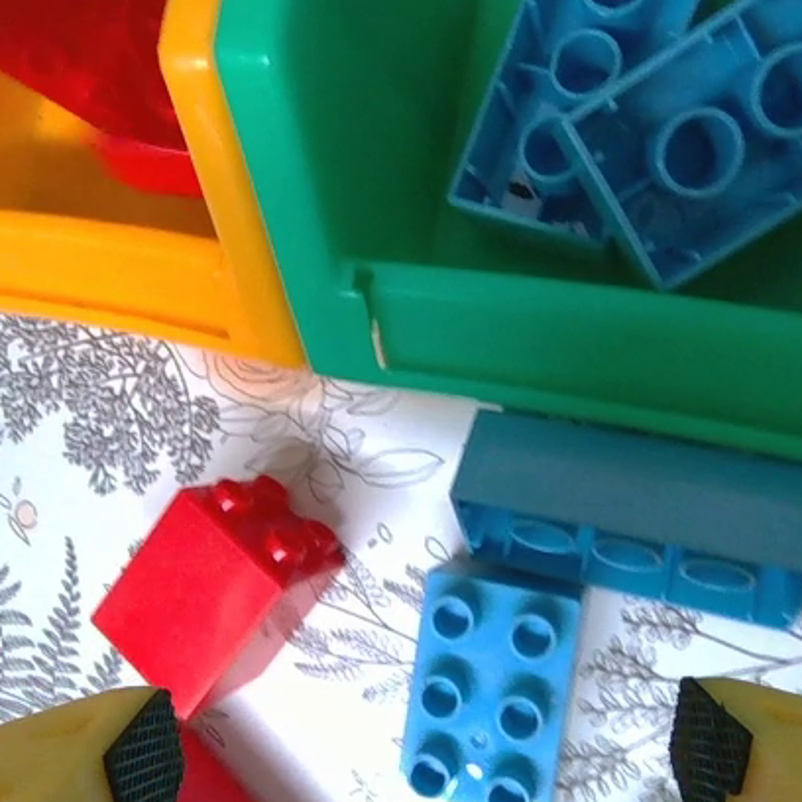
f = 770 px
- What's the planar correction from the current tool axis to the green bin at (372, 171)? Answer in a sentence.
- It's 0.8 cm to the left and 5.5 cm up in the gripper's frame.
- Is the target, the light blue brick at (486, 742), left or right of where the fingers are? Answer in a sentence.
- To grasp the light blue brick at (486, 742), the jaws have to slide right.
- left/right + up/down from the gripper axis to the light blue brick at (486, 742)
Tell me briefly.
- It's 1.3 cm to the right and 4.9 cm down.
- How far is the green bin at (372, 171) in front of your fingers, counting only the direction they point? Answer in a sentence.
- Along the gripper's pointing direction, the green bin at (372, 171) lies ahead of the fingertips by 6.9 cm.
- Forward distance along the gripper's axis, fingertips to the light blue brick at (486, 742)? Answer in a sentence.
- Measured along the approach axis, the fingertips are short of the light blue brick at (486, 742) by 4.2 cm.
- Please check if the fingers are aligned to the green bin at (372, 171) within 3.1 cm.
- no
